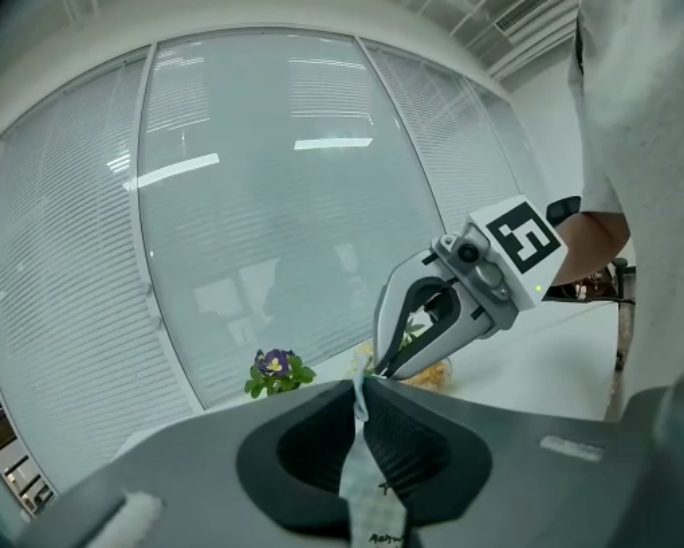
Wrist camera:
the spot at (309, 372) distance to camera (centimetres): 34.3
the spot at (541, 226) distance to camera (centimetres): 12.5
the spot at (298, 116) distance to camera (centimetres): 64.5
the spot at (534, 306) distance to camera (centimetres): 11.5
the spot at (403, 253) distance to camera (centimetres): 73.4
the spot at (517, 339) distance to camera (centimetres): 32.5
